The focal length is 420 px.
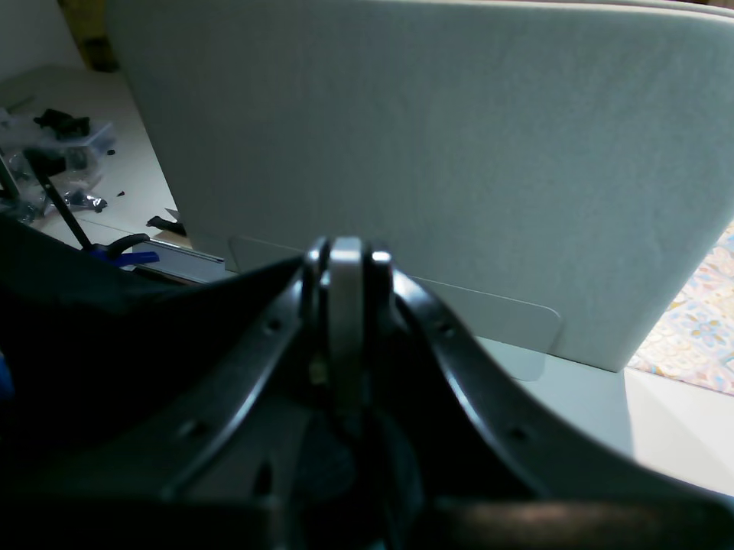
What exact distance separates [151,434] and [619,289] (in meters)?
0.567

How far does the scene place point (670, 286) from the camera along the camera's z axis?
19.19 inches

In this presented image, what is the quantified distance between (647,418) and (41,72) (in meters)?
1.955

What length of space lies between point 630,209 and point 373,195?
289 mm

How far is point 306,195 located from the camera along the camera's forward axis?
58.8 cm

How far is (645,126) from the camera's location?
38.5 cm

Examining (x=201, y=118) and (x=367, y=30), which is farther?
(x=201, y=118)

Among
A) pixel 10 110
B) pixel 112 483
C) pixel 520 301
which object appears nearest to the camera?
pixel 112 483

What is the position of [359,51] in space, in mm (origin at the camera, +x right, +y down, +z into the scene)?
(-8, -230, 430)

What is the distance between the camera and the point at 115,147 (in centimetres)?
110.2

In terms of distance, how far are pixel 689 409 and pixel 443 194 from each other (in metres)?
0.459

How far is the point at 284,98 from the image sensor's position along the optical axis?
49.8 centimetres

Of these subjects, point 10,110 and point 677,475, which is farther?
point 10,110

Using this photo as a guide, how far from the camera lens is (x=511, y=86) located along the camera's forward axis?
0.402 m

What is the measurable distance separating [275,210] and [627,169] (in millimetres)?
450

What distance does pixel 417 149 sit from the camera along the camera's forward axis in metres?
0.483

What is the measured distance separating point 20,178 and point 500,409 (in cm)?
129.3

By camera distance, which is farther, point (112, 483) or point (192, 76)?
point (192, 76)

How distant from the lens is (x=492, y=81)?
40.5cm

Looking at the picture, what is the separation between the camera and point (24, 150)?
3.406ft

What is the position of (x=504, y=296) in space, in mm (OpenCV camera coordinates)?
(190, 30, 587)

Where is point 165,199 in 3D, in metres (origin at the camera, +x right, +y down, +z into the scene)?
(-0.464, -0.173, 0.953)

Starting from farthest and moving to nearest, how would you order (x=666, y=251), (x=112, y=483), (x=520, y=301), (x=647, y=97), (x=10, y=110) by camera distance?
(x=10, y=110) → (x=520, y=301) → (x=666, y=251) → (x=647, y=97) → (x=112, y=483)
